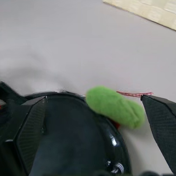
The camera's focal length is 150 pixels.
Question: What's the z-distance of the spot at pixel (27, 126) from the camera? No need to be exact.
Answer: 7 centimetres

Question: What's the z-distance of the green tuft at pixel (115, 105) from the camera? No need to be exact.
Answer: 17 centimetres

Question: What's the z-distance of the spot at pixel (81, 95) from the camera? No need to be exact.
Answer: 21 centimetres

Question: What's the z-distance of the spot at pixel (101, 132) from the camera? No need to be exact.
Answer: 17 centimetres

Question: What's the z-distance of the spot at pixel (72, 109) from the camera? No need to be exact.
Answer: 19 centimetres

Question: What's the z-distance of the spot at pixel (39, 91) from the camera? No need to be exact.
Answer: 22 centimetres

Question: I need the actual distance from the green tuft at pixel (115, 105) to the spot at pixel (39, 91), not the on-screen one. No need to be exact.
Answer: 12 centimetres

